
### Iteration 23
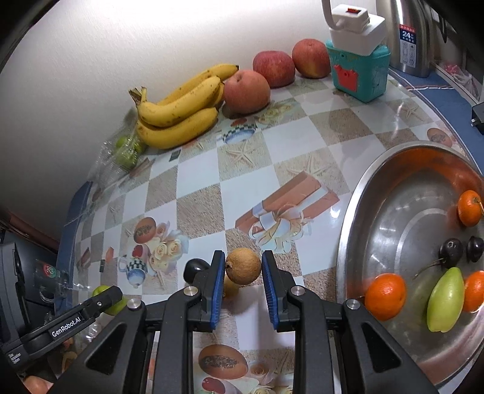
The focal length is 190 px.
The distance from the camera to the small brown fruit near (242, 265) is 4.5 inches.

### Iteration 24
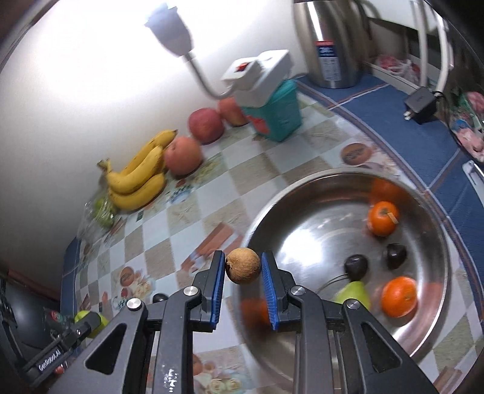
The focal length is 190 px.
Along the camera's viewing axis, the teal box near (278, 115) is 9.7 inches out.
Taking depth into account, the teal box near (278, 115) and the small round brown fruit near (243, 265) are 8.9 inches apart.
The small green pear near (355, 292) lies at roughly 5.0 inches from the camera.
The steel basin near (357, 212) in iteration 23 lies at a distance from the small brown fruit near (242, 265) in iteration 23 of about 3.6 inches.

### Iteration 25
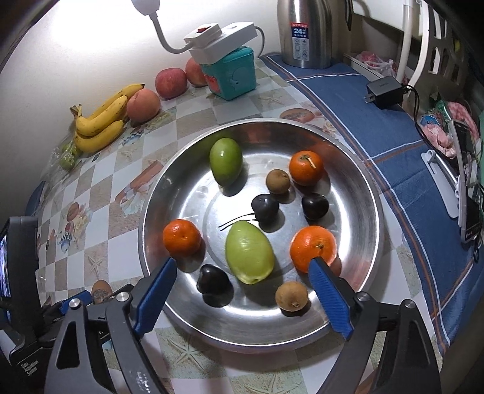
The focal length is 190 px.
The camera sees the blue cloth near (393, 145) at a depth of 7.5 inches.
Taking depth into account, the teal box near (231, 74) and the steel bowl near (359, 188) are 9.9 inches apart.
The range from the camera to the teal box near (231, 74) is 9.5 inches.
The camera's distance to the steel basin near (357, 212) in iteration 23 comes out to 4.7 inches.
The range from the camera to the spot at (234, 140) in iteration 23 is 9.6 inches.
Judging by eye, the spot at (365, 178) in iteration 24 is 6.8 inches from the camera.
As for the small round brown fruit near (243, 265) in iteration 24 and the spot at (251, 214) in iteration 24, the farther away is the spot at (251, 214) in iteration 24.
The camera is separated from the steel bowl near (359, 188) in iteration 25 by 6.0 inches.
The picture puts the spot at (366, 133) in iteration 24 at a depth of 8.9 inches.
